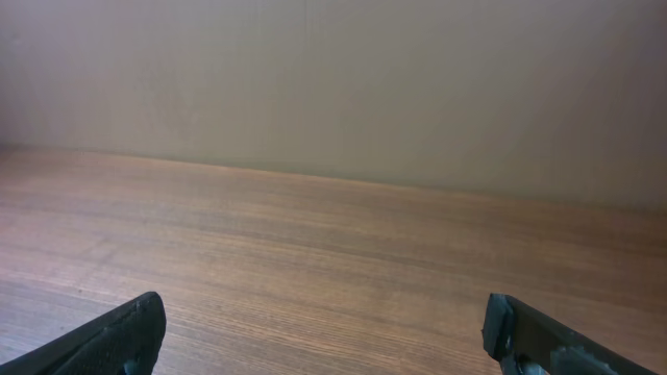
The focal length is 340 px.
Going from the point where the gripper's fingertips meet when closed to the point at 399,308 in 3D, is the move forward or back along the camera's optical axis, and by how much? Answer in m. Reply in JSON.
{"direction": "forward", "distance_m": 0.254}

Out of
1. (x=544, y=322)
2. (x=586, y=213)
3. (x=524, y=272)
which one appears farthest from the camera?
(x=586, y=213)

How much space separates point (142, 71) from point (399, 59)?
19.88 inches

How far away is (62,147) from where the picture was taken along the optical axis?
31.67 inches

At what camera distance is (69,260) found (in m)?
0.415

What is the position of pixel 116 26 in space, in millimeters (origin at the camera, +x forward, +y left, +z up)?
(643, 411, 309)

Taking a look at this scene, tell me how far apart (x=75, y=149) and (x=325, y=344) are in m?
0.809

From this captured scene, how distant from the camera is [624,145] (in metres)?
0.529

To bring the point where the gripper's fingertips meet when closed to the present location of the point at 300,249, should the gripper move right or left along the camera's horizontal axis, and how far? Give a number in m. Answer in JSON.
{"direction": "left", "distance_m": 0.038}

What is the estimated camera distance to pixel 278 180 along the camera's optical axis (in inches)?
25.33

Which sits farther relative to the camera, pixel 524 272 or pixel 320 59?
pixel 320 59

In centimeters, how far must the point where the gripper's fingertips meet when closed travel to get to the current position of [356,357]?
23.3

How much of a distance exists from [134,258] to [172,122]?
37.3 centimetres

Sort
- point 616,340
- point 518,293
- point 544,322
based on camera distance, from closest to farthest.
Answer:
1. point 544,322
2. point 616,340
3. point 518,293

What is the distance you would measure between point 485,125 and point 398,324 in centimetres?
38.7

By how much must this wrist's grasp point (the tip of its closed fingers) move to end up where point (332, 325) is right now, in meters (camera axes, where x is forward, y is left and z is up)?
(0.234, -0.003, -0.101)

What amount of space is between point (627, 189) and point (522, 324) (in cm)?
65.1

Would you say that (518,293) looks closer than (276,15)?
Yes

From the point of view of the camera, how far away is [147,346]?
86mm

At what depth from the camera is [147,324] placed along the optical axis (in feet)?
0.280

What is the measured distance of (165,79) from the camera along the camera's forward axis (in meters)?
0.668

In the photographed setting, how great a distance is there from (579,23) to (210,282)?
60.8cm

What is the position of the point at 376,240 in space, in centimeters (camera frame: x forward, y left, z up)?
(46.5, -6.4, -7.3)

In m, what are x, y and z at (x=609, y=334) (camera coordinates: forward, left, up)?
(0.320, -0.267, -0.142)

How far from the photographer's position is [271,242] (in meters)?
0.457

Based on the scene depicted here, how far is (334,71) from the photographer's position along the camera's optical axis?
58.7 cm

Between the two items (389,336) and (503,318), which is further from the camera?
(389,336)
